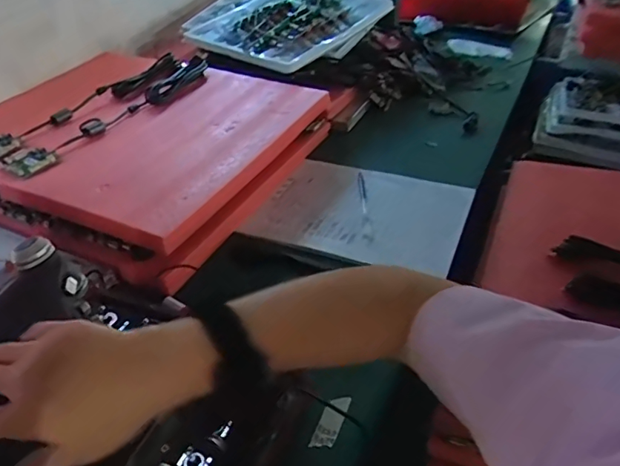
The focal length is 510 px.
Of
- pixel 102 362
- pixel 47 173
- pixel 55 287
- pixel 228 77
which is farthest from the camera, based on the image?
pixel 228 77

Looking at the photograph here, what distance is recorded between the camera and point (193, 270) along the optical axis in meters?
0.595

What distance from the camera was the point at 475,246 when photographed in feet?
2.893

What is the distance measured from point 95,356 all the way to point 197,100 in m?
0.588

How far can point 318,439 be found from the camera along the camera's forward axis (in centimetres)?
45.3

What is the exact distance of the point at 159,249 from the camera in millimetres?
558

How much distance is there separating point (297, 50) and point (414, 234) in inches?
17.41

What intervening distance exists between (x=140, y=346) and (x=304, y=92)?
0.606m

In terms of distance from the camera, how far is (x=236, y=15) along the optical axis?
3.220ft

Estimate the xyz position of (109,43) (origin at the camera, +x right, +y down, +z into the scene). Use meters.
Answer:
(-0.404, -0.381, 1.022)

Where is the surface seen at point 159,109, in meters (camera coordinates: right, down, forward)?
(-0.236, -0.194, 0.797)

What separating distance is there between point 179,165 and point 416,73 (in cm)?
55.1

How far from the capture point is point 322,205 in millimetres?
696

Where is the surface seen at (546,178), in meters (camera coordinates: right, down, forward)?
(0.377, -0.087, 0.809)

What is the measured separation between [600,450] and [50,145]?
701mm

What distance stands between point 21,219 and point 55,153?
9.7 centimetres

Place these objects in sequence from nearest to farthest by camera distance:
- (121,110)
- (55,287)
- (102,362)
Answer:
(102,362), (55,287), (121,110)

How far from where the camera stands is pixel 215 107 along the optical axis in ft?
2.656

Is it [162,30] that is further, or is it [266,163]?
[162,30]

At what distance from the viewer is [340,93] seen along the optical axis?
35.83 inches

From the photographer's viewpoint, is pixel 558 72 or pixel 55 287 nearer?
pixel 55 287

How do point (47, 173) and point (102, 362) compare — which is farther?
point (47, 173)

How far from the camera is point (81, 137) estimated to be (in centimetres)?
70.4
